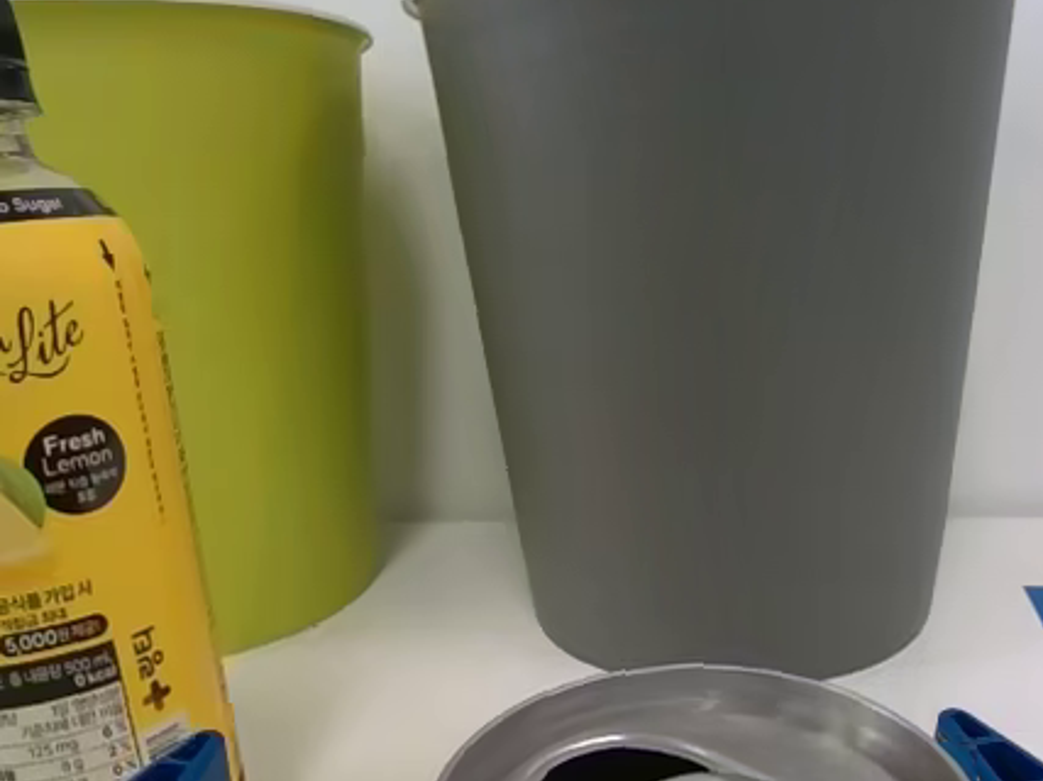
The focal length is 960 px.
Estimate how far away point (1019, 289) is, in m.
0.43
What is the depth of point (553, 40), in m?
0.26
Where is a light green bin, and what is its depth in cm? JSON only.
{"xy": [243, 167], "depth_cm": 32.0}
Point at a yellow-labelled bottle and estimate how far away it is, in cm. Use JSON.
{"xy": [103, 611], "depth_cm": 19.5}
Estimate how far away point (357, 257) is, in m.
0.39
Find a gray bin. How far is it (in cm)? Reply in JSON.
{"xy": [721, 242], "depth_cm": 26.7}
